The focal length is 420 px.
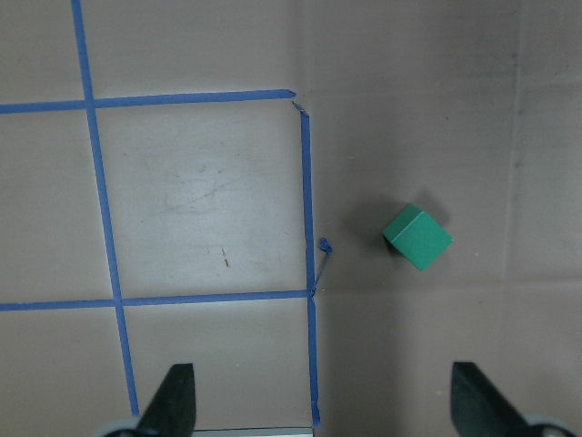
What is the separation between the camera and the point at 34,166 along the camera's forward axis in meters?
0.48

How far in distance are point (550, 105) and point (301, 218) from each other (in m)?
0.31

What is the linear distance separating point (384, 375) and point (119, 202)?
0.40 m

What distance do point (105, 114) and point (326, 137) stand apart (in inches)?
9.82

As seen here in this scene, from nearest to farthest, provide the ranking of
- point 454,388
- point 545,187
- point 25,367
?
1. point 454,388
2. point 545,187
3. point 25,367

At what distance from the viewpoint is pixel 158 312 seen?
0.53 metres

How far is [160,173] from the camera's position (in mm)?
488

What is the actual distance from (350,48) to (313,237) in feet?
0.71

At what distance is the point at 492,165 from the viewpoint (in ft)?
1.60

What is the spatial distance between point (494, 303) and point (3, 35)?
0.65 meters

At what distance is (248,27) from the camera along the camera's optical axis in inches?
17.86

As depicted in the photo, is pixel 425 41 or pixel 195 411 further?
pixel 425 41

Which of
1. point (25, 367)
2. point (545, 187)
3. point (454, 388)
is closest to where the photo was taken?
point (454, 388)

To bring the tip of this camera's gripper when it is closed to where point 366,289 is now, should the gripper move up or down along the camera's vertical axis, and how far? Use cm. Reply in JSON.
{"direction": "down", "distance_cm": 2.9}

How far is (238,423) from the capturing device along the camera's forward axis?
0.56m

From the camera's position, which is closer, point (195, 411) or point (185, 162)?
point (195, 411)

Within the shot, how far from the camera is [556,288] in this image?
0.52m

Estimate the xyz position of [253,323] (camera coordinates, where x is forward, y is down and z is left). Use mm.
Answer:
(531, 130, 51)

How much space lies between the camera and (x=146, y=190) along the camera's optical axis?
0.49 m

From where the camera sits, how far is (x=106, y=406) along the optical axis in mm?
556

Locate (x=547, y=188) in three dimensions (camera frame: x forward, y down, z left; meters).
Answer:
(0.495, -0.038, -0.299)

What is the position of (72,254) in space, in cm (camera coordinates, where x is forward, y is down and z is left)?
(50.9, 4.1, 26.7)

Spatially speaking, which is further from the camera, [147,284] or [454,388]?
[147,284]

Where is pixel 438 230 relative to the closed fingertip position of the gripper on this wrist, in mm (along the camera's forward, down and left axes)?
(293, -46, -144)

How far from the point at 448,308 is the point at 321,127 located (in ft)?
0.90

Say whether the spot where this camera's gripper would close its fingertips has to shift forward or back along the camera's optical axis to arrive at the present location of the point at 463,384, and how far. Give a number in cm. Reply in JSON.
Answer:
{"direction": "back", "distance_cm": 2.6}

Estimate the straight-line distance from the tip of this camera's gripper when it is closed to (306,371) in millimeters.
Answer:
411
